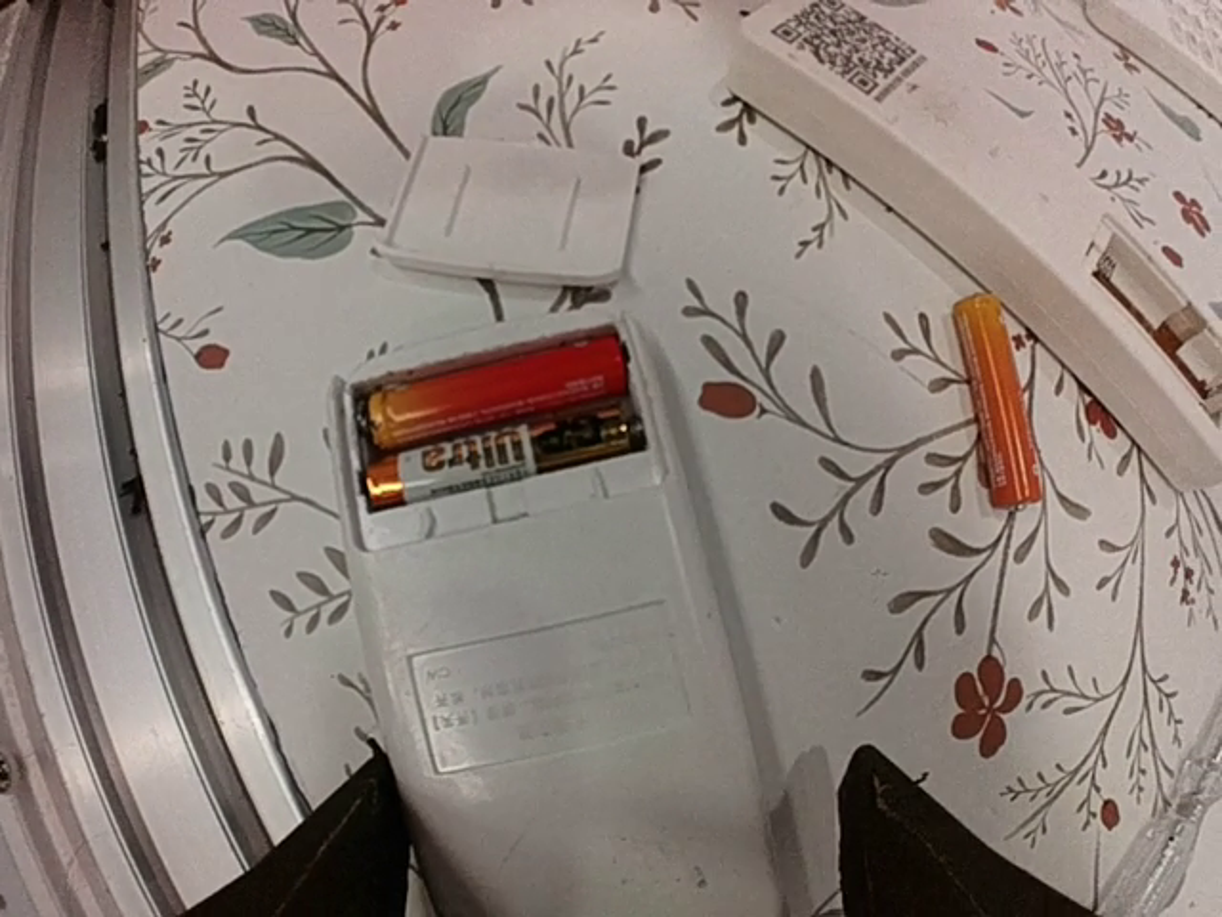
If the QR-code remote tows the red-orange battery near (x=501, y=392) behind it, which way is the pair heading in the image, left or right?

Right.

If image x increased to the left instead, would the x of the QR-code remote minus the x of the black-and-gold battery near (x=506, y=455) be negative or positive?

Negative.

Using top-left origin pixel coordinates, which of the QR-code remote or the black-and-gold battery near (x=506, y=455) has the minimum vertical coordinate?

The QR-code remote.

Which half of the photo, right or left, would you crop off to keep the loose orange battery near (x=999, y=398)?

Left.

Using top-left origin pixel coordinates, which of the QR-code remote or the loose orange battery near (x=999, y=398) has the minimum vertical coordinate?

The QR-code remote.

To slide the loose orange battery near (x=999, y=398) away from the centre of the photo, which side of it should you push on, right or left?

Left.

